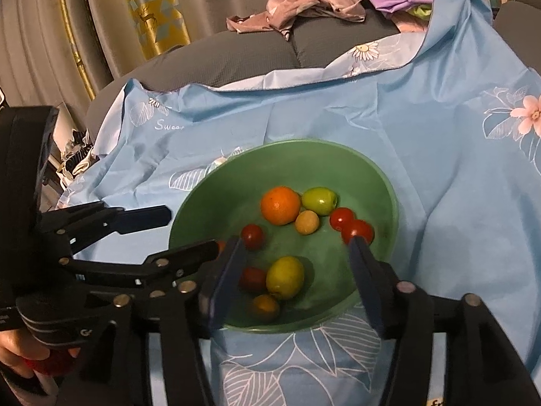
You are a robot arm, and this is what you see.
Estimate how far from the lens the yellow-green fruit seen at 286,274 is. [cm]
19.4
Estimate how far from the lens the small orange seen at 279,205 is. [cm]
25.6
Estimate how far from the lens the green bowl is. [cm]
27.1
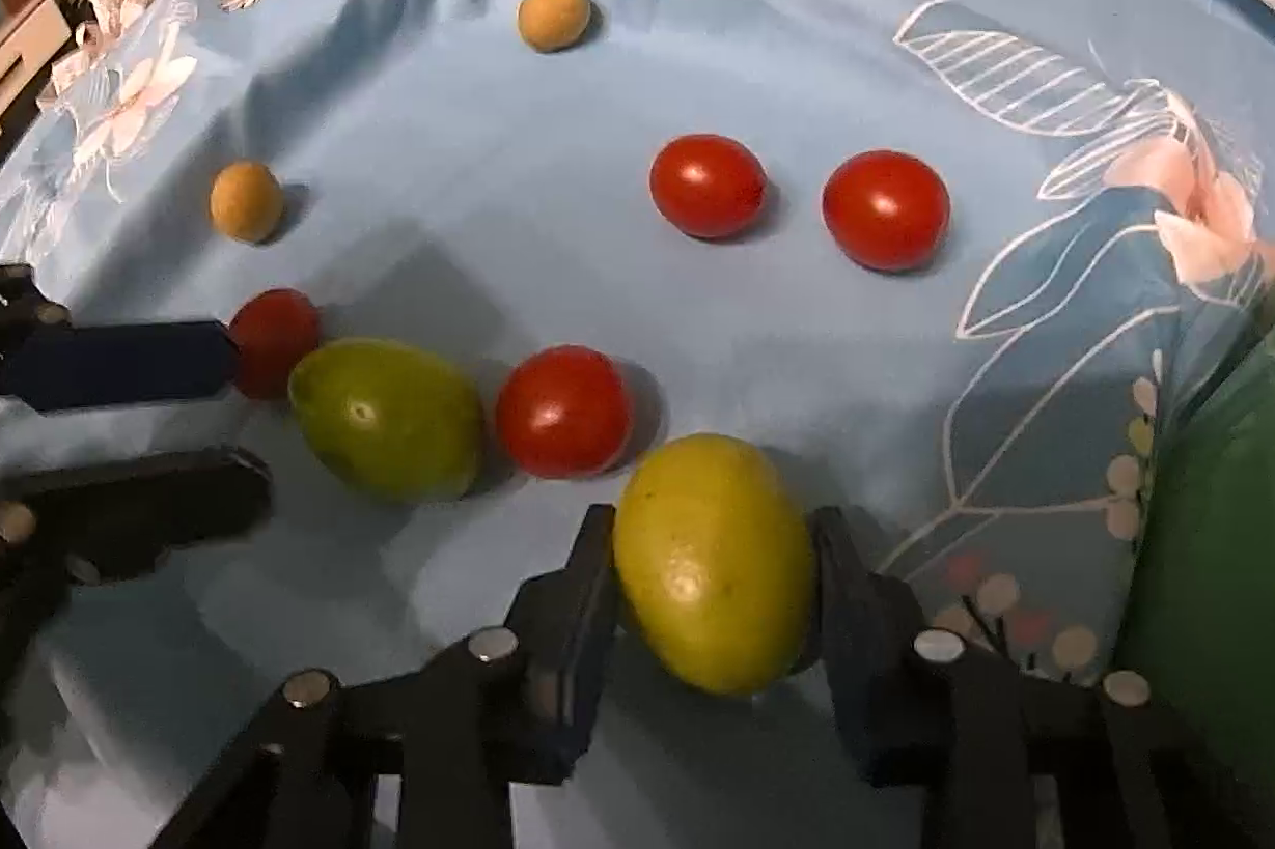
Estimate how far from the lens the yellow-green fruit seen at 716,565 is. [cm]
9.3
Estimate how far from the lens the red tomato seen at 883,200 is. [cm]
14.5
